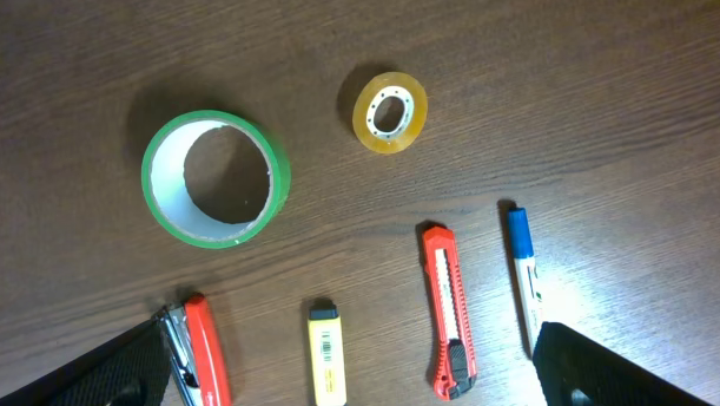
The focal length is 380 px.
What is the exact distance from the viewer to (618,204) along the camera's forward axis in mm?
308

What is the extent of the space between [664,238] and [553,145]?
12.4 centimetres

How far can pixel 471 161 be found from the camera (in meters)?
0.299

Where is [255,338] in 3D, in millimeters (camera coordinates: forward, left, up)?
(314, 87, -111)

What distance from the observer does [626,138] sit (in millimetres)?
300

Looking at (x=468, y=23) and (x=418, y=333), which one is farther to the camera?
(x=418, y=333)

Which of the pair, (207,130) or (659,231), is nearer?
(207,130)

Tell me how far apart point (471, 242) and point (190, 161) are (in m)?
0.230

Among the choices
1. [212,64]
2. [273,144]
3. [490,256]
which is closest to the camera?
[273,144]

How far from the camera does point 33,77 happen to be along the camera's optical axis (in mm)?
278

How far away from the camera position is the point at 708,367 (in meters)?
0.334

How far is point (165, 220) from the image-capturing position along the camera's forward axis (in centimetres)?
24.7

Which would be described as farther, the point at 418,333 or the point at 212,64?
the point at 418,333

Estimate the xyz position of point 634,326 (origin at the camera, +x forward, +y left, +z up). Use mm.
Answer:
(325, -233, -104)

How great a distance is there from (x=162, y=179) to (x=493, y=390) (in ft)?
1.027

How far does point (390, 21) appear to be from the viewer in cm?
28.1

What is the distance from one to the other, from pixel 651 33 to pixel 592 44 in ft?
0.149

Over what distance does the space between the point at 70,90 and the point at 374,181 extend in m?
0.239

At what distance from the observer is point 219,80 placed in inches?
11.14

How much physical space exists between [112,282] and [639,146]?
433mm

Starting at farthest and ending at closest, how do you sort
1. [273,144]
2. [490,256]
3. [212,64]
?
[490,256] → [212,64] → [273,144]

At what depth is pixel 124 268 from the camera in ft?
0.989

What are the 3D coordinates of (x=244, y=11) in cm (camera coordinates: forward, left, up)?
(27.6, 8.5, 14.0)
